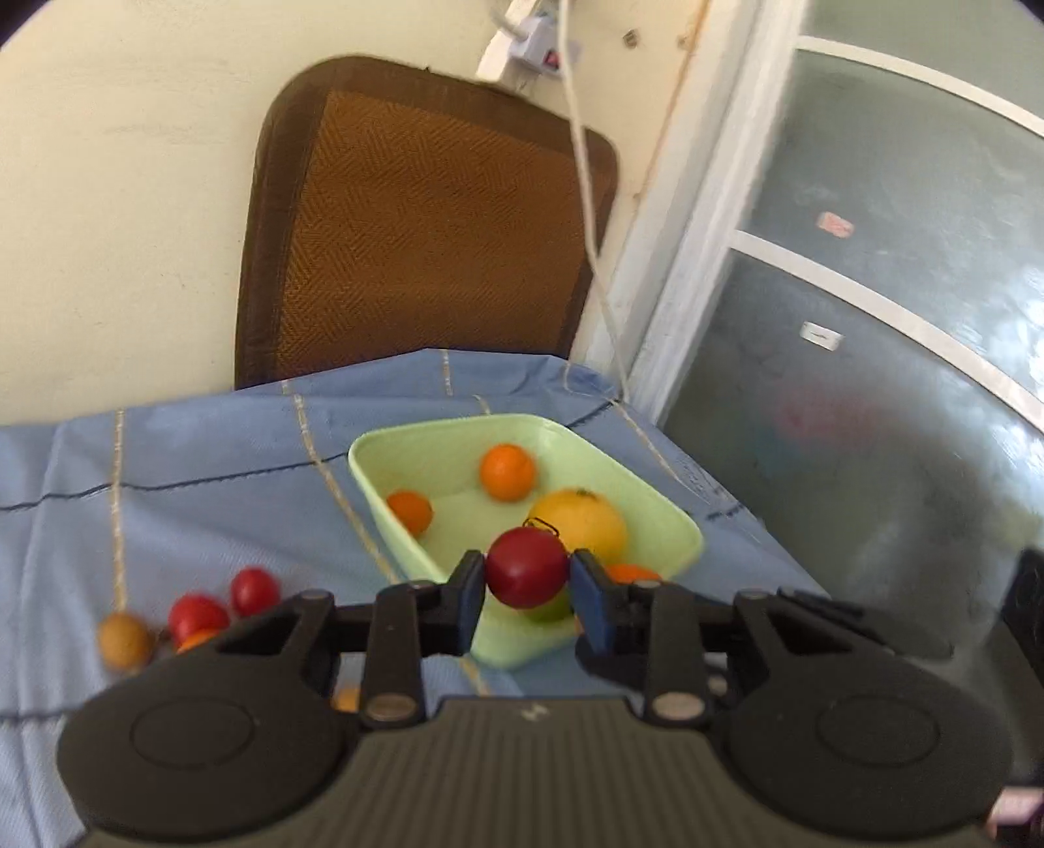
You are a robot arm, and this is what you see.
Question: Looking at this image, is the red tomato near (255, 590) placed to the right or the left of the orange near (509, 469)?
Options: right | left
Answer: left

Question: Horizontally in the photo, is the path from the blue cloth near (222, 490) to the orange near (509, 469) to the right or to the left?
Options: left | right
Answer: right

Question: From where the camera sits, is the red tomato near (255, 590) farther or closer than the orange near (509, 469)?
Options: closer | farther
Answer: closer

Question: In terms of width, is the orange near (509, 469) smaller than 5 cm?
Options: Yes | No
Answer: Yes

